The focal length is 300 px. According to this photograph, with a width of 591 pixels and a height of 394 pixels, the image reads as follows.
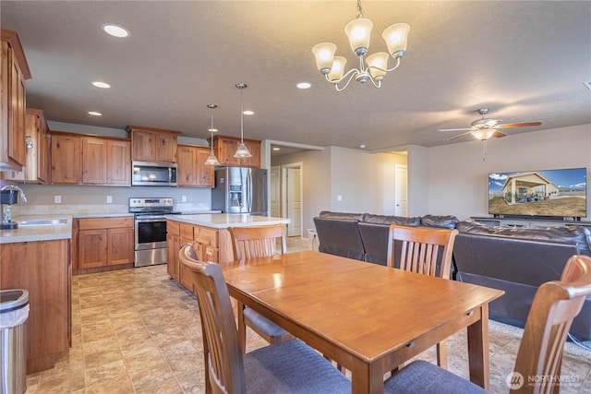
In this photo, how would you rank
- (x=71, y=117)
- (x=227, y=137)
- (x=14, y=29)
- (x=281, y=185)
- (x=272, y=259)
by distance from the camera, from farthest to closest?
(x=281, y=185) → (x=227, y=137) → (x=71, y=117) → (x=14, y=29) → (x=272, y=259)

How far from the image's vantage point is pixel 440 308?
102cm

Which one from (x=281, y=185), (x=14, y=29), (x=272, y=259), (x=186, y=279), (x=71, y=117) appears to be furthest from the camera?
(x=281, y=185)

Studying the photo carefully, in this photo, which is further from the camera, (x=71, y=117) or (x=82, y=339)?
(x=71, y=117)

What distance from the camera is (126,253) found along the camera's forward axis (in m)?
4.65

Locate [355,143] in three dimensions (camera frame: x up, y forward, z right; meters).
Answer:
(1.19, 6.59, 1.33)

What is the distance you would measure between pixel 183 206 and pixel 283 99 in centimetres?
324

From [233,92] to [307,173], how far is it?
4.35 metres

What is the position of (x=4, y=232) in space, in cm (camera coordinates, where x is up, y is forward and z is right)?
(-25, 214, -211)

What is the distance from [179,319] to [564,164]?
6.60 meters

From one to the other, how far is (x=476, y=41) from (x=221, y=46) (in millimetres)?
2014

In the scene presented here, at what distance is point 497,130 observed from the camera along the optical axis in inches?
164

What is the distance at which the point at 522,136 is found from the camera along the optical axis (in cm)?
572

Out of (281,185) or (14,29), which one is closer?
(14,29)

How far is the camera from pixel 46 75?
2883mm

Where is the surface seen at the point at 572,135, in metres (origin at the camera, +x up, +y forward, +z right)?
(1.08, 5.17, 4.84)

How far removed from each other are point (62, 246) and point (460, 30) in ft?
10.5

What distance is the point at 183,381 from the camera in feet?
5.96

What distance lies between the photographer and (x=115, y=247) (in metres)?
4.57

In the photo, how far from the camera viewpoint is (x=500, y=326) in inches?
101

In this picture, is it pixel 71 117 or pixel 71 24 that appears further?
pixel 71 117

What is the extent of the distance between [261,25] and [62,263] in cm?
215

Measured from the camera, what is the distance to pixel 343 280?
135 centimetres
